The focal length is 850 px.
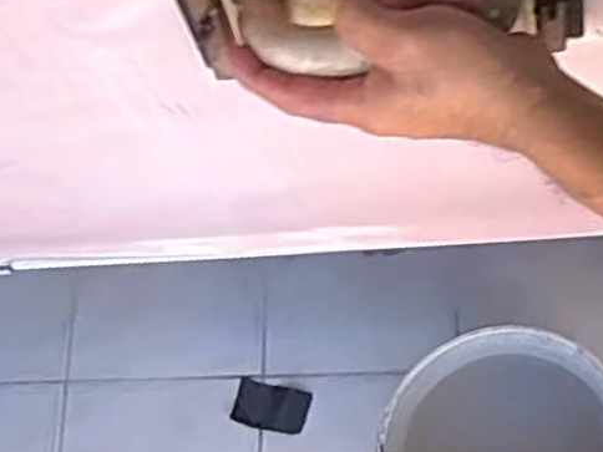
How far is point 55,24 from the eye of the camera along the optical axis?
56.4 centimetres

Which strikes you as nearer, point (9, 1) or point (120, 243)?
point (9, 1)

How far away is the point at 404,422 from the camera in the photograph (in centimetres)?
106.9

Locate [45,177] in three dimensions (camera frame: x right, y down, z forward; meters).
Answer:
(-0.203, -0.038, 0.777)

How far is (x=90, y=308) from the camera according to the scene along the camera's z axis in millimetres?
1446

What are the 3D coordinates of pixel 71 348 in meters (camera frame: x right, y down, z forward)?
(-0.346, 0.194, 1.443)

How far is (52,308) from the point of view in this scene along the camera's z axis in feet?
4.786

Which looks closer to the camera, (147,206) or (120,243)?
(147,206)

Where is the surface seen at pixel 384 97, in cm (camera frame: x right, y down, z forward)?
(4.2, -6.3, 43.1)

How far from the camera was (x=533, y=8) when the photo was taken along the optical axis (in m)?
0.462

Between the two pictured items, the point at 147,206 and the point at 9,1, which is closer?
the point at 9,1

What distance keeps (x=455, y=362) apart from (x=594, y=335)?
1.099 ft

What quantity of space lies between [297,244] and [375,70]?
0.560 m

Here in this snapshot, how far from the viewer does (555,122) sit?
0.394 metres

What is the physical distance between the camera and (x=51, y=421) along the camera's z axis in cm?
142.9

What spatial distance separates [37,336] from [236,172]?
76.8 centimetres

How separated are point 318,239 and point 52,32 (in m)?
0.452

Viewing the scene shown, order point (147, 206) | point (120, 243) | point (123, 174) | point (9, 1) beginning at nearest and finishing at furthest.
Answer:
point (9, 1), point (123, 174), point (147, 206), point (120, 243)

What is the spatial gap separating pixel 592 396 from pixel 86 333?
0.801 m

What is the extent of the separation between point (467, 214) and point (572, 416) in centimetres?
36.0

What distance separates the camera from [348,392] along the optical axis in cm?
134.2

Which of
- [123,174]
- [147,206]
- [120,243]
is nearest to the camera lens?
[123,174]

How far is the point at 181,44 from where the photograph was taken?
57.0cm
